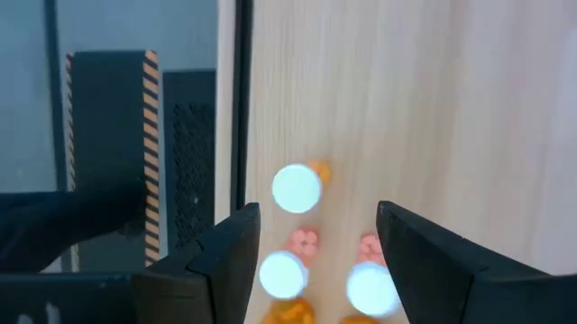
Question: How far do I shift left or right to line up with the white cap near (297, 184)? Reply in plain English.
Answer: Compared with the fingertips, the white cap near (297, 184) sits off to the side by 7 millimeters to the left.

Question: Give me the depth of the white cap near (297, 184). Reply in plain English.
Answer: Seen from the camera, the white cap near (297, 184) lies at a depth of 160 millimeters.

